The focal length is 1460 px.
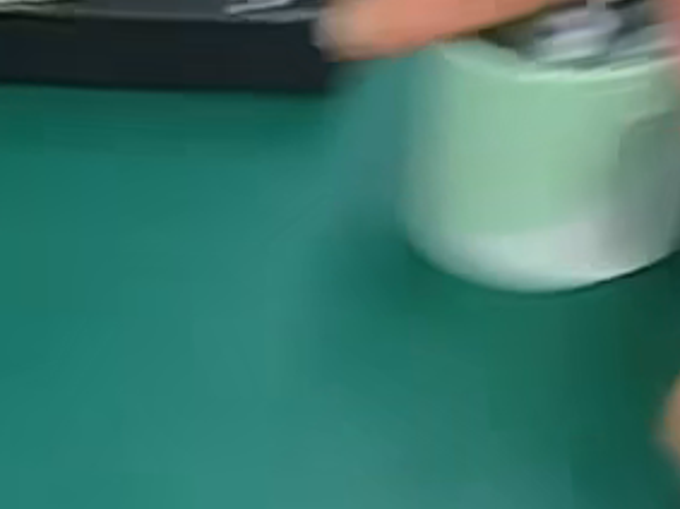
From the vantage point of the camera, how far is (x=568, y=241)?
0.322 m

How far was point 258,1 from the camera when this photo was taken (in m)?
0.389

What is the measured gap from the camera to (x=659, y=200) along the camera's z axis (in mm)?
321

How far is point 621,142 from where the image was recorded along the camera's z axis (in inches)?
11.83

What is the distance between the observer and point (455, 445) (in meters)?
0.515

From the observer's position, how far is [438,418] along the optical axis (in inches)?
20.10

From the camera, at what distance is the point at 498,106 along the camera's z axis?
11.63 inches

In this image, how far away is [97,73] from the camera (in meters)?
0.392

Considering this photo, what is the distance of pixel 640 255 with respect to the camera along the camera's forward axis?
1.081 ft
